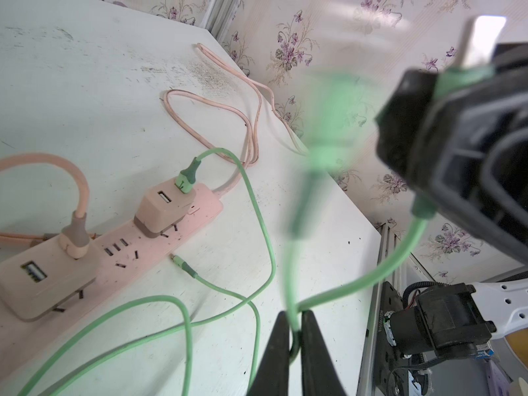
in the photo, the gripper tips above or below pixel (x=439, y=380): Above.
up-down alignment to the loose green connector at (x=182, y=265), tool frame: Down: 83 mm.
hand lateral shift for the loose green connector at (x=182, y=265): Left: 122 mm.
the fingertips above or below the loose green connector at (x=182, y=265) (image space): Below.
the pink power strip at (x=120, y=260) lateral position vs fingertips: Left: 148 mm.
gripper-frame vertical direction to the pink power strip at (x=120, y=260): Down.
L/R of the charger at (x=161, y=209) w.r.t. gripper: Left.
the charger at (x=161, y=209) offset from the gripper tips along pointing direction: 100 mm.
